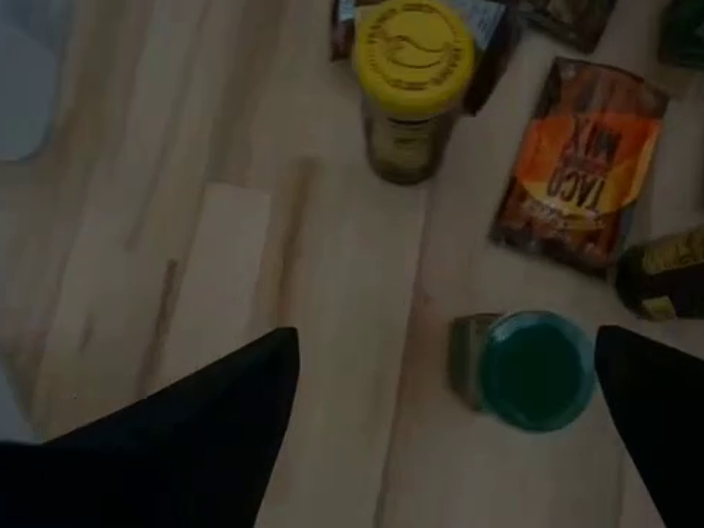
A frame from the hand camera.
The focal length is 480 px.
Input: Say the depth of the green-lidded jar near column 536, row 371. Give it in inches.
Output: 7.1
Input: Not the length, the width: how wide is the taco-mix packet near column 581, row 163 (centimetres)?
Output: 7.9
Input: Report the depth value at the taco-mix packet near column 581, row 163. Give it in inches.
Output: 11.2
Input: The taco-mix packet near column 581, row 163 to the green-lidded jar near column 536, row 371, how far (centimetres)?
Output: 15.7
